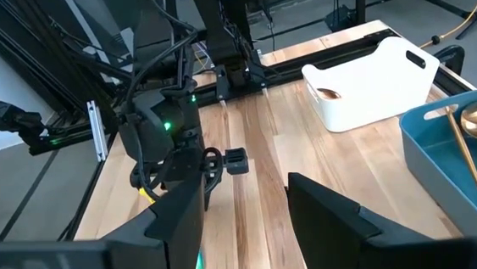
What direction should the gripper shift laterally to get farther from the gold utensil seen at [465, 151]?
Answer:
left
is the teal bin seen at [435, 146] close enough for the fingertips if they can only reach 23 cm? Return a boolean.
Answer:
false
